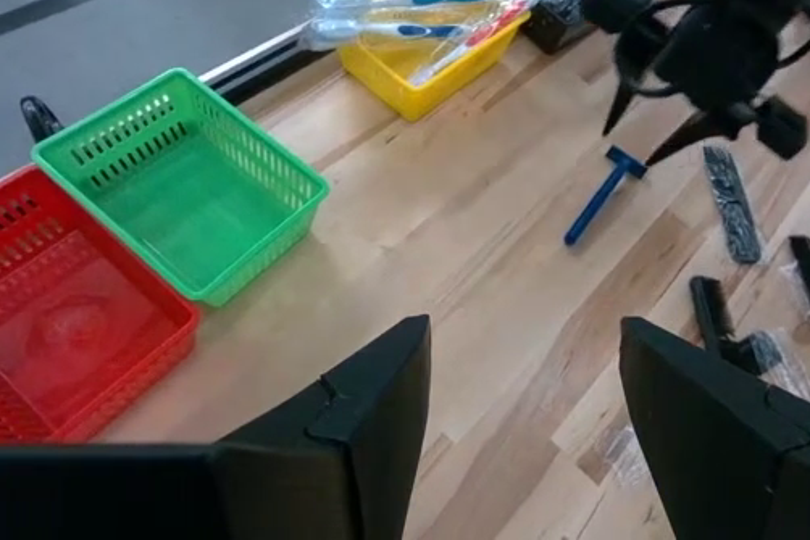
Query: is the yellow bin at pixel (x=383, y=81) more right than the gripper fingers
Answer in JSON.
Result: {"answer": false}
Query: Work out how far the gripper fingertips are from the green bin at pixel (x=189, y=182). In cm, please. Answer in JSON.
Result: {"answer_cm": 36.9}
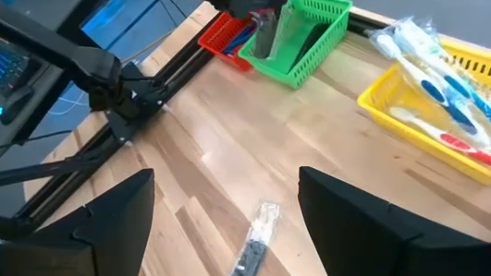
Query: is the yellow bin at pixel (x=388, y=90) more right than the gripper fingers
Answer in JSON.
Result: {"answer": true}
